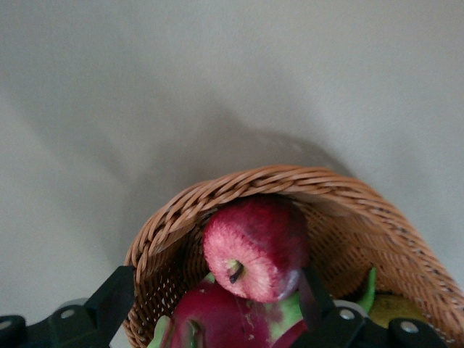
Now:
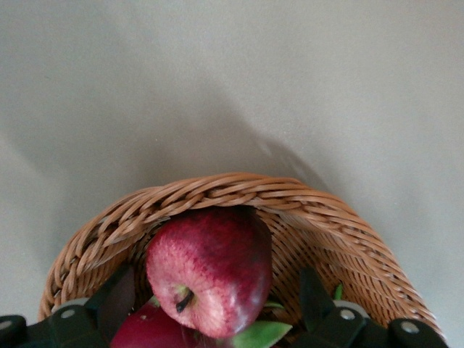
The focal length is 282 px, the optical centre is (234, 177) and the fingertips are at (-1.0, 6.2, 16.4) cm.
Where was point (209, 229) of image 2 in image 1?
[252, 212]
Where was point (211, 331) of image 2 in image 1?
[260, 296]
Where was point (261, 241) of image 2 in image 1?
[296, 222]
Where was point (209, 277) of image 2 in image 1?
[255, 249]
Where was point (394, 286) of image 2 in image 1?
[421, 260]
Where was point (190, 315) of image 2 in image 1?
[241, 285]
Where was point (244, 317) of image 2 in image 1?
[286, 283]
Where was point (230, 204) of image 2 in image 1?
[271, 191]
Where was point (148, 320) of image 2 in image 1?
[206, 292]
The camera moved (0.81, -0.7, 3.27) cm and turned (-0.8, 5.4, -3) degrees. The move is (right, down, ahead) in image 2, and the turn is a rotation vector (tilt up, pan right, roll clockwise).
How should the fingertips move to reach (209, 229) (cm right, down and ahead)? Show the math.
Same point in image 1: (252, 212)
Lens distortion: small
With the camera's turn undone = (252, 212) rotated by (0.8, -5.4, 3) degrees = (224, 208)
Shift in y = 208 - 229 = -21 px
Pixels from centre = 208 - 177 = 31 px
Depth = (focal length * move down - pixels from centre * move ahead) / shift = (282 * (-0.7) - 31 * 3.27) / (-21) = (-197.4 - 101.37) / (-21) = -298.77 / (-21) = 14.2 cm
Right of the camera = (x - centre x) * depth / focal length = (209 - 234) * 14.2 / 282 = -1.3 cm
Down from the camera = (y - centre y) * depth / focal length = (229 - 177) * 14.2 / 282 = 2.6 cm
From the fingertips = (right, down, depth) - fingertips = (-1.3, 2.6, 14.2) - (-1.0, 6.2, 16.4) = (-0.3, -3.6, -2.2) cm
Between the fingers? no
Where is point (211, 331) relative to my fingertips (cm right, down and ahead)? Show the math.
Same point in image 1: (260, 296)
Lens distortion: small
With the camera's turn undone = (260, 296) rotated by (0.8, -5.4, 3) degrees = (227, 292)
Shift in y = 292 - 331 = -39 px
Pixels from centre = 292 - 177 = 115 px
Depth = (focal length * move down - pixels from centre * move ahead) / shift = (282 * (-0.7) - 115 * 3.27) / (-39) = (-197.4 - 376.05) / (-39) = -573.45 / (-39) = 14.7 cm
Right of the camera = (x - centre x) * depth / focal length = (211 - 234) * 14.7 / 282 = -1.2 cm
Down from the camera = (y - centre y) * depth / focal length = (331 - 177) * 14.7 / 282 = 8.0 cm
From the fingertips = (right, down, depth) - fingertips = (-1.2, 8.0, 14.7) - (-1.0, 6.2, 16.4) = (-0.2, 1.8, -1.7) cm
Between the fingers? maybe
